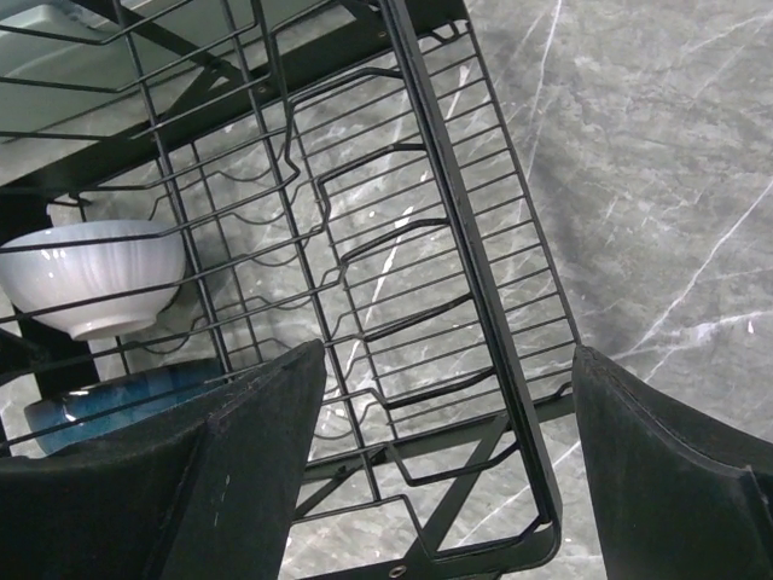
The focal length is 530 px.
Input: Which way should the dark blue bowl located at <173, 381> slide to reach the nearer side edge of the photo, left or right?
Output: left
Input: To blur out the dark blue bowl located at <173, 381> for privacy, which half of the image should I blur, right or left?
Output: left
